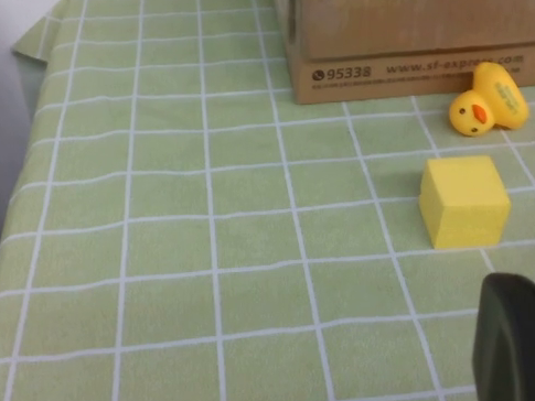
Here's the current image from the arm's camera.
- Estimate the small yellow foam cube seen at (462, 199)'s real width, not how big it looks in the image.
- 0.052 meters
